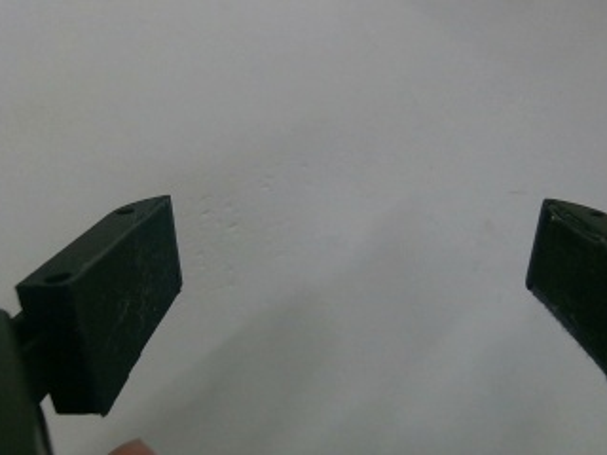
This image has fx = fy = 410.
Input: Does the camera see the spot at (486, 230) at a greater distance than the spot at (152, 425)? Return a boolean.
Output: true
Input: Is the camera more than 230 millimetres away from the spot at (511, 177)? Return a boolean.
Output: false
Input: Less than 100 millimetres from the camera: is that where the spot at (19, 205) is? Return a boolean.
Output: false
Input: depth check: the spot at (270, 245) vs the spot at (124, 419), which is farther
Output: the spot at (270, 245)
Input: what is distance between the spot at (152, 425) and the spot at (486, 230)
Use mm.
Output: around 142 millimetres
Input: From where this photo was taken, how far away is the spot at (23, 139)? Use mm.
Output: around 174 millimetres
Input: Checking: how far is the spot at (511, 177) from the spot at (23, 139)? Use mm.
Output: around 209 millimetres
